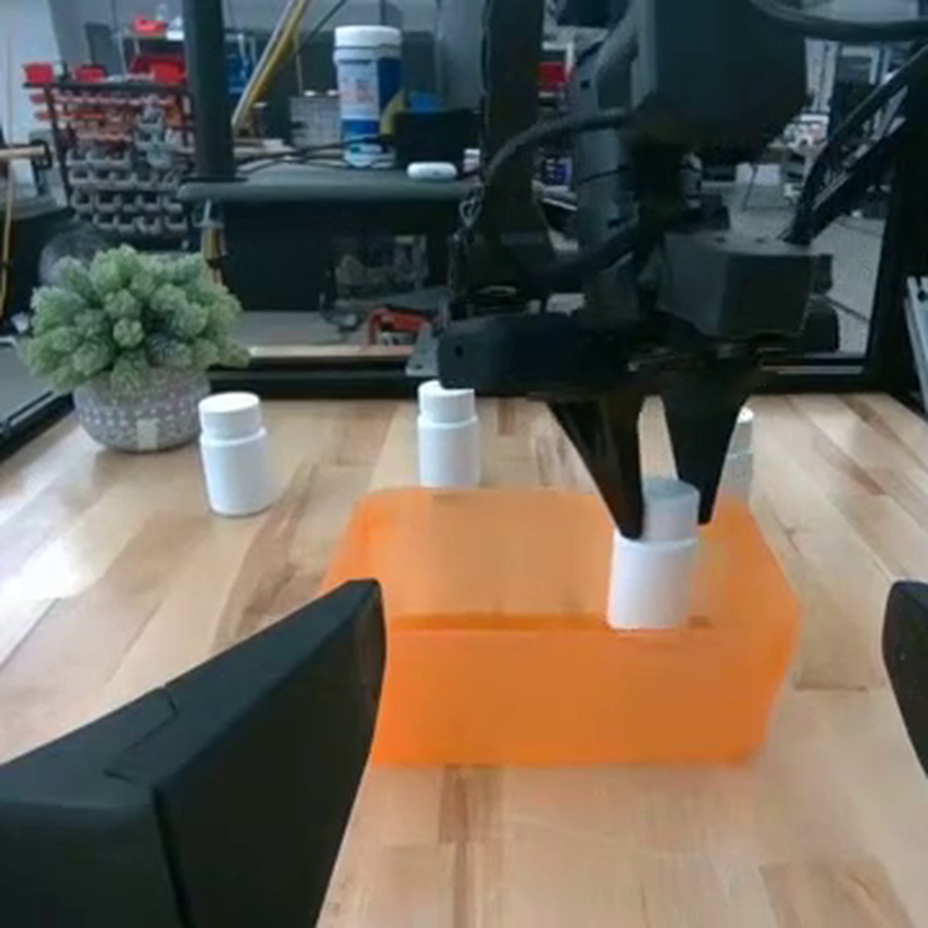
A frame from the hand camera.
In a y-up frame laid over the photo, is the y component of the offset vector from the potted plant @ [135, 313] toward the bottle @ [238, 473] negative or positive?
negative
Measuring sideways from the bottle @ [238, 473], which edge of the frame, right or left, could a ruler reach only in the longest distance?
right
Moving sideways at a steady speed, the potted plant would exit the picture slowest by heading which way, left or right?
right
Does the potted plant lie within pixel columns width / 2 to width?
no
